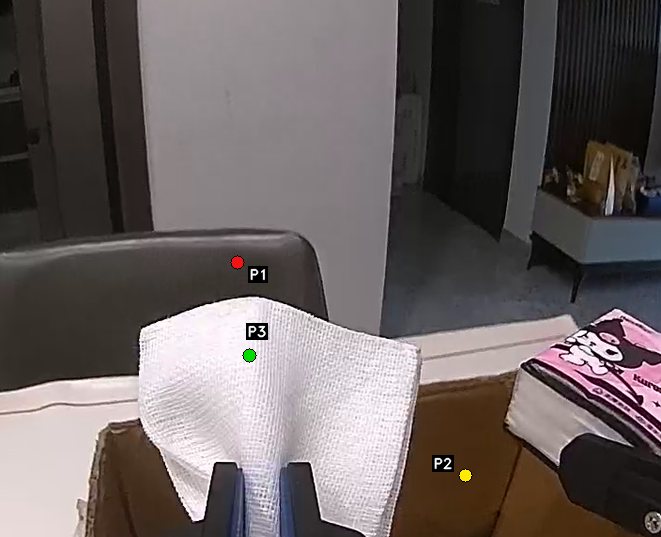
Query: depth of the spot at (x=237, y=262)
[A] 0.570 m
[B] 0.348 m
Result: A
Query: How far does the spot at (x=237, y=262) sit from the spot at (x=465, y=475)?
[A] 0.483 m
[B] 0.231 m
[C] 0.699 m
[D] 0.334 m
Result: D
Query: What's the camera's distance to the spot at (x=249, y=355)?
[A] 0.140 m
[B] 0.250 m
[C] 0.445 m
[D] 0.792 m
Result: A
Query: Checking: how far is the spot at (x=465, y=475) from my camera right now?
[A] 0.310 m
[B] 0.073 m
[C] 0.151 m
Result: A
